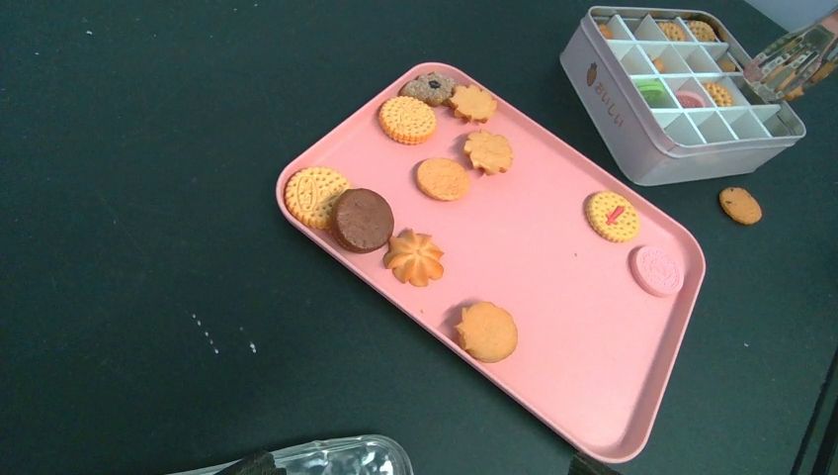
<question>Which way would a fan aimed from the dark brown cookie seen at column 362, row 219 at the pale pink cookie seen at column 656, row 270 push the air, right or left as seen by the camera?</question>
<answer>right</answer>
<question>Which way do you tap the dark brown cookie seen at column 362, row 219, left or right in this view, to open the gap between it and the pale pink cookie seen at column 656, row 270?</question>
<answer>left</answer>
